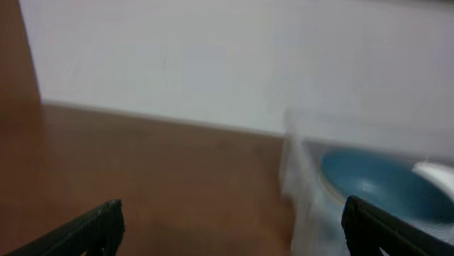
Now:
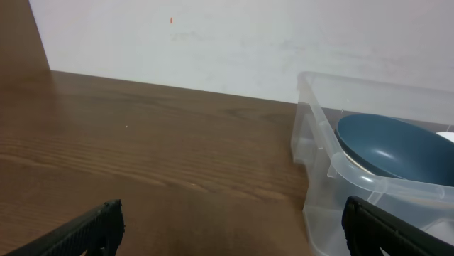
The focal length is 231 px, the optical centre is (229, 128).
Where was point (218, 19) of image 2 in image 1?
[209, 57]
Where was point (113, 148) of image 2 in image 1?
[101, 181]
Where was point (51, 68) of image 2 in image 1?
[41, 97]
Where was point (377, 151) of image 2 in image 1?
[358, 185]
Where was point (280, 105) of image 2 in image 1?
[267, 138]
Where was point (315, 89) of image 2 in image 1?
[299, 125]
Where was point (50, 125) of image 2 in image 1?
[36, 156]
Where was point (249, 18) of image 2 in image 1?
[238, 58]
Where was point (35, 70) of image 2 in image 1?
[25, 98]
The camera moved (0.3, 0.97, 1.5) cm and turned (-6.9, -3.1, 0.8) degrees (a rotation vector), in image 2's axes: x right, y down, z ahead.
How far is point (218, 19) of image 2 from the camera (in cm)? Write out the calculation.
Match in image 1: (209, 57)
Lens distortion: small
Corrected for the turn = (209, 57) rotated by (6.9, 3.1, -0.8) degrees = (220, 26)
Disparity in y = 26 - 19 = 7 px, too small to triangulate
Depth by eye: about 52.9 cm
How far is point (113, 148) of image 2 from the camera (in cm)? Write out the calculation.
Match in image 1: (101, 181)
Lens distortion: small
Corrected for the turn = (101, 181) rotated by (6.9, 3.1, -0.8) degrees = (120, 153)
Disparity in x = 120 - 113 = 7 px, too small to triangulate
Depth by eye: about 38.0 cm
